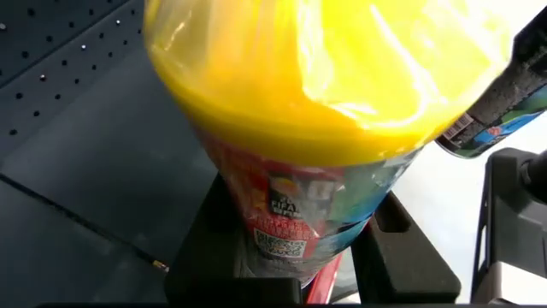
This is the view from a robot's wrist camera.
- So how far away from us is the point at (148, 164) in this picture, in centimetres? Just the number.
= 27.0
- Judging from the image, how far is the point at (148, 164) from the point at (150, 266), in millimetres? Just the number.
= 95
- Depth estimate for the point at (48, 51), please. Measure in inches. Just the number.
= 10.5
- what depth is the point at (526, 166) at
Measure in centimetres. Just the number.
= 45.6
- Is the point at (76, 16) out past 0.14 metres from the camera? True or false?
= True
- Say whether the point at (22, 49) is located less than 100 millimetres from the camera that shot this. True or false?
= False
